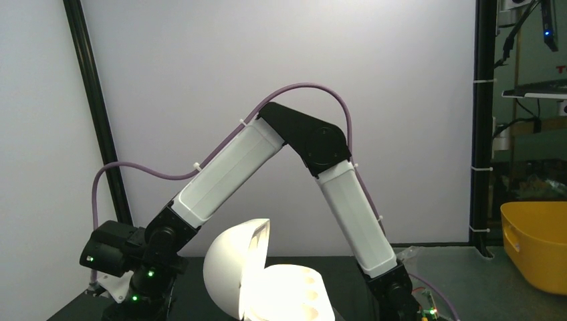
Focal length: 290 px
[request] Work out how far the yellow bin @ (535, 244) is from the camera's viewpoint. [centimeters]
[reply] The camera sees the yellow bin @ (535, 244) at a depth of 54.5 cm.
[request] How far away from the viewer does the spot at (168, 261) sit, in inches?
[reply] From where the picture was taken, the spot at (168, 261) is about 15.9 in away.
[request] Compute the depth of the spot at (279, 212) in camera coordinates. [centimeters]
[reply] The spot at (279, 212) has a depth from the camera of 82.3 cm.
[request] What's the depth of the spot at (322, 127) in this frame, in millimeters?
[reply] The distance between the lens and the spot at (322, 127) is 374 mm.
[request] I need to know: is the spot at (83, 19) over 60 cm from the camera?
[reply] yes
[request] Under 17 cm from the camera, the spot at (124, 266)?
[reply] no
